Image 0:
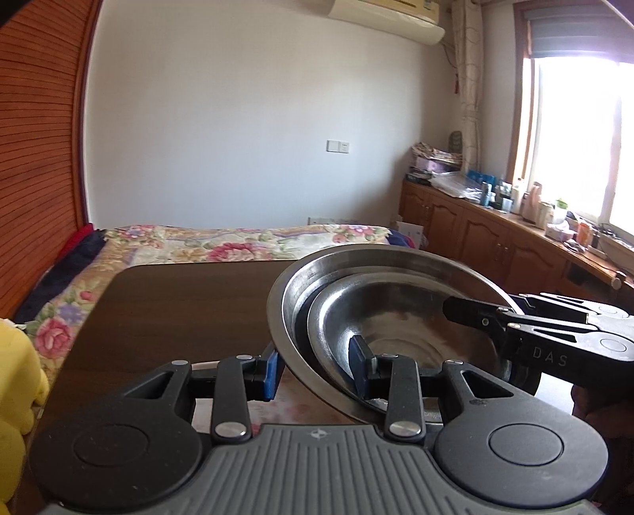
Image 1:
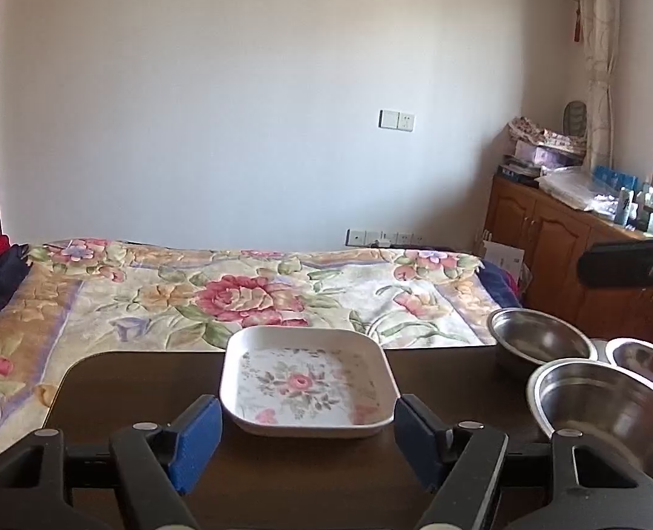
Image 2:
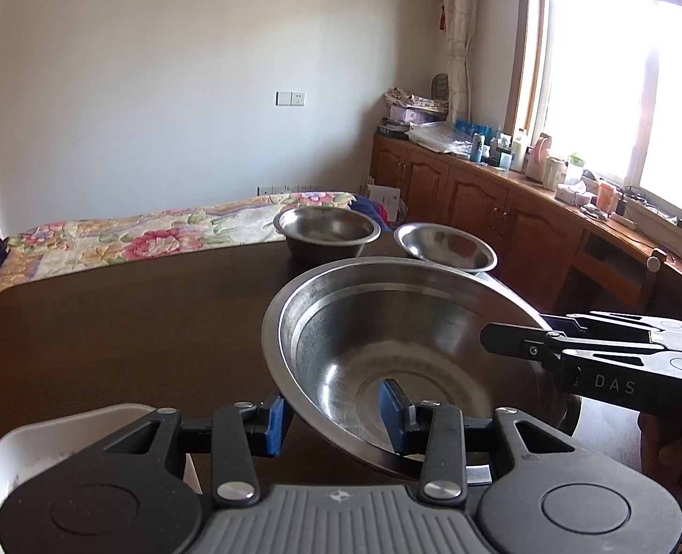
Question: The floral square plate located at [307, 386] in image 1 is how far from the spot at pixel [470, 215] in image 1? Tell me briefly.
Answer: approx 210.5 centimetres

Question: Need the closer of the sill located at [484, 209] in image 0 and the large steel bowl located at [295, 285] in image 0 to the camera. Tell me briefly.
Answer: the large steel bowl

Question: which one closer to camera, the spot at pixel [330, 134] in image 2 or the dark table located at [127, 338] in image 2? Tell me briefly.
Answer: The nearer one is the dark table located at [127, 338] in image 2.

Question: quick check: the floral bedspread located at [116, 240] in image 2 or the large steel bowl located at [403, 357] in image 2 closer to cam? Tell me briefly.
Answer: The large steel bowl is closest.

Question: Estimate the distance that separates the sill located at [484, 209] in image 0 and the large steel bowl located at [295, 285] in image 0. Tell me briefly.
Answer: Just about 163.7 centimetres.

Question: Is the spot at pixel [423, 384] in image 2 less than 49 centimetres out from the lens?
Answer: Yes.

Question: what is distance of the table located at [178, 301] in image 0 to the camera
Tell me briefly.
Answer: Around 36.2 centimetres.

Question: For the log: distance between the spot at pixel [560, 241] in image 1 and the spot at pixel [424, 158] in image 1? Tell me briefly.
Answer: 77.4 centimetres or so.

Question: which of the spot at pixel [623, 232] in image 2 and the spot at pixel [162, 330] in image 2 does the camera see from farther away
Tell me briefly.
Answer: The spot at pixel [623, 232] in image 2, by depth.

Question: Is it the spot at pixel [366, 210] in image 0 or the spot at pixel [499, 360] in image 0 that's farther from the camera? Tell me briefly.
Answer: Probably the spot at pixel [366, 210] in image 0.

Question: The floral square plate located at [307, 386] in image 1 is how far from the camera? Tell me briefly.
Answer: Depth: 39.4 centimetres.

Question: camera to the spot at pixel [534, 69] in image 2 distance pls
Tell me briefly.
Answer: Roughly 146.3 centimetres from the viewpoint.

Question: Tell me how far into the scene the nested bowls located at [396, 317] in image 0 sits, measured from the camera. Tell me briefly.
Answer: 21.3 centimetres.

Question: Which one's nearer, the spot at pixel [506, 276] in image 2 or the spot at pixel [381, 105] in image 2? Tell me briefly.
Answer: The closer one is the spot at pixel [506, 276] in image 2.

